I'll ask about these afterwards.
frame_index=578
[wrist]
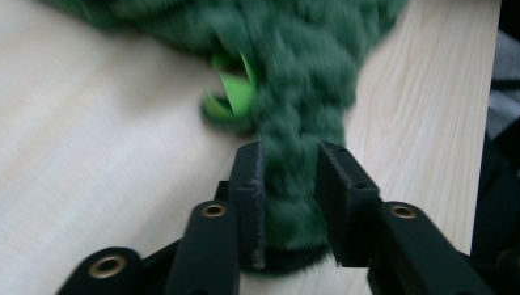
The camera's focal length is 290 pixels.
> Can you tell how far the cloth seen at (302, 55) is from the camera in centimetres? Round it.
Around 15 centimeters.
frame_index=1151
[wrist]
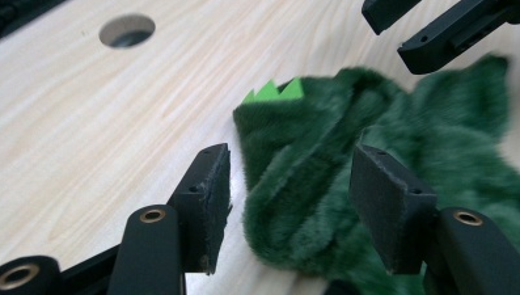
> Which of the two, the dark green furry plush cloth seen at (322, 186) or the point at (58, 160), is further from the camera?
The point at (58, 160), by depth.
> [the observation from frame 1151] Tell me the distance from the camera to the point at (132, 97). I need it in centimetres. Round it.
Close to 22 centimeters.
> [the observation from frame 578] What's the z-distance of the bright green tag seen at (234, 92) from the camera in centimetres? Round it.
Approximately 14 centimeters.
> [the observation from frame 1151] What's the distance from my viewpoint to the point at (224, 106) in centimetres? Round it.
Looks like 21 centimeters.
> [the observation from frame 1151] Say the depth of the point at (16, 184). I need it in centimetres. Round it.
18 centimeters from the camera.
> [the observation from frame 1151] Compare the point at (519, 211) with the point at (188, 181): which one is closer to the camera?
Should be the point at (188, 181).
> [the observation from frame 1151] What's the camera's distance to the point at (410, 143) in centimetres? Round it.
The camera is 15 centimeters from the point at (410, 143).
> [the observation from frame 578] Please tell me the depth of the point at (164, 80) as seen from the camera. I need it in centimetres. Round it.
Close to 16 centimeters.
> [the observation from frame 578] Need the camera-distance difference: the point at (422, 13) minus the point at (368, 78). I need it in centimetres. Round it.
It's 5 centimeters deeper.
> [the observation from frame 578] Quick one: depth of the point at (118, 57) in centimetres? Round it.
The camera is 16 centimeters from the point at (118, 57).
